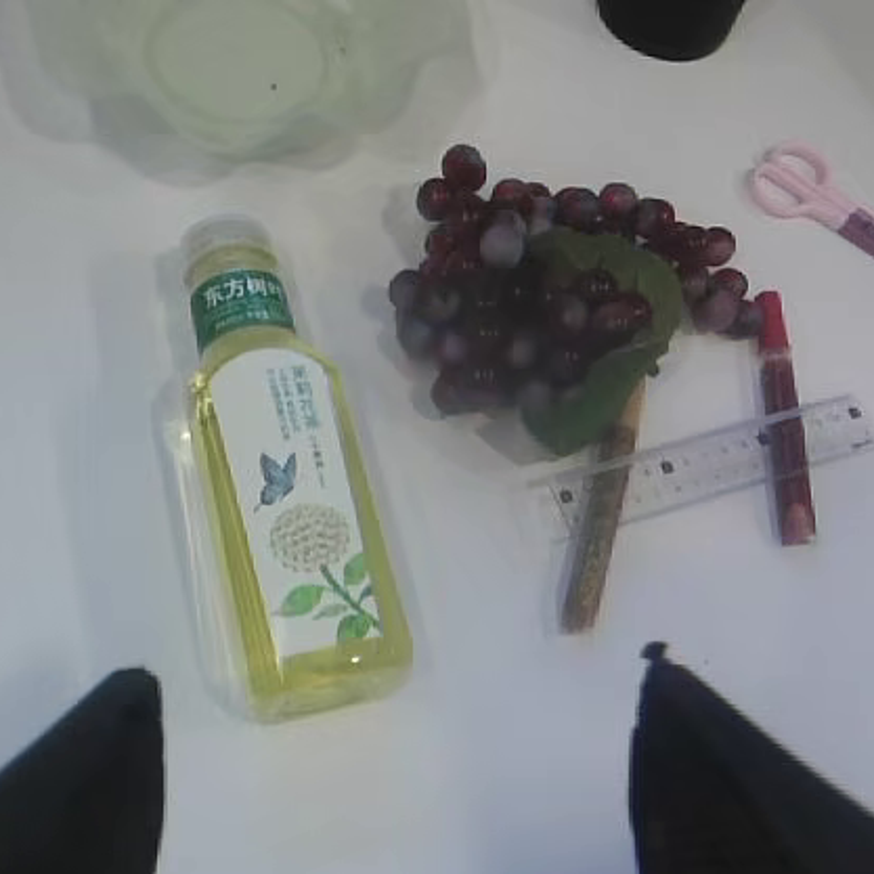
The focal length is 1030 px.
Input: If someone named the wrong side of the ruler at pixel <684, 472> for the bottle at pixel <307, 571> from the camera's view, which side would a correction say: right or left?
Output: left
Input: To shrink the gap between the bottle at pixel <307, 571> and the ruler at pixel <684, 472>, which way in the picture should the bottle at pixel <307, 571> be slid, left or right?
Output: right
